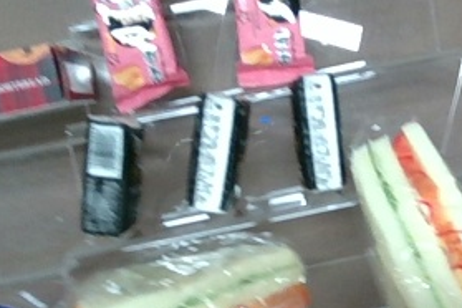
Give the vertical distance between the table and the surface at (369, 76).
0.0 cm
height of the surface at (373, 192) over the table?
18.0 cm
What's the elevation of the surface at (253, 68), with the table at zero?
5.6 cm
